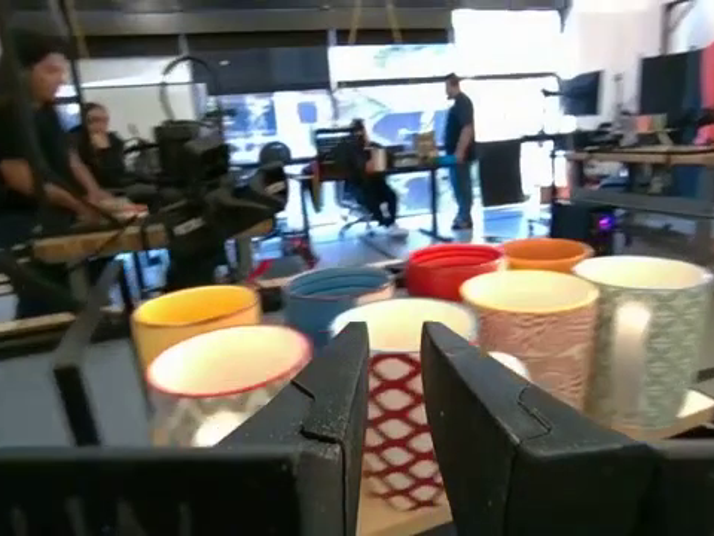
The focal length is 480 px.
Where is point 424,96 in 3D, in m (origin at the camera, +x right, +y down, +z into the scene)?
(0.560, -1.414, 3.954)

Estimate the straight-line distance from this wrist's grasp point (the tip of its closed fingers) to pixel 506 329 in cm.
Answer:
20.1

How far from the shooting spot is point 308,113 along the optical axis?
3.79m

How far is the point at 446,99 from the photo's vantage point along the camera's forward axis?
3.71 metres

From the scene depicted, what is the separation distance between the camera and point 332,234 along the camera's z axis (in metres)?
3.86

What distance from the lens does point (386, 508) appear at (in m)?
0.28

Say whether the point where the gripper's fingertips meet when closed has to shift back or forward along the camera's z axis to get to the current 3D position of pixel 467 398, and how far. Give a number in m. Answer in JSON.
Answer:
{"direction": "back", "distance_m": 0.033}

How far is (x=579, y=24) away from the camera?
3994mm

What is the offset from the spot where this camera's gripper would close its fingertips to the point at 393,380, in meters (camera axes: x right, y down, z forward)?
(0.008, 0.041, 0.145)

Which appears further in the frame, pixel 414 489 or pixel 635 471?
pixel 414 489

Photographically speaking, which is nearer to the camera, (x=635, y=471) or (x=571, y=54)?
(x=635, y=471)

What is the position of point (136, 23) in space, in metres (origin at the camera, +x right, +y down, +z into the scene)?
(-1.558, -1.729, 3.380)

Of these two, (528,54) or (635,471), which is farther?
(528,54)

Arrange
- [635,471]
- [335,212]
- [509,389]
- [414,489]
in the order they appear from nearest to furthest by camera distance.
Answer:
[635,471] < [509,389] < [414,489] < [335,212]

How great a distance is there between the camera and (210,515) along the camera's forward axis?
3.4 cm

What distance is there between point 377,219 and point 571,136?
1.48 m

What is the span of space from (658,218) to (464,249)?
2.71 m

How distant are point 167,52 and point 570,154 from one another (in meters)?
2.90

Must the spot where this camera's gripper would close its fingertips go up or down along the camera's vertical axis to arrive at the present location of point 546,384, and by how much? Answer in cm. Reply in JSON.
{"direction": "down", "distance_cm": 5.5}

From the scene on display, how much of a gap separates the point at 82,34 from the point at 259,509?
4.17m

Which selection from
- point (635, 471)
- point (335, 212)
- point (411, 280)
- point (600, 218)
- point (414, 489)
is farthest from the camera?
point (335, 212)

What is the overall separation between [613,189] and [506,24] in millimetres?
1880

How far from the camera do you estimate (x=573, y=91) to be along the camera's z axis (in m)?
3.30

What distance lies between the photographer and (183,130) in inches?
23.79

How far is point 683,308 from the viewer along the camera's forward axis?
299 mm

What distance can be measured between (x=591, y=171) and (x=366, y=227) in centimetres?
163.0

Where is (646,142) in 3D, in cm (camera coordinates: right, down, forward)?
(172.6, -74.9, 283.7)
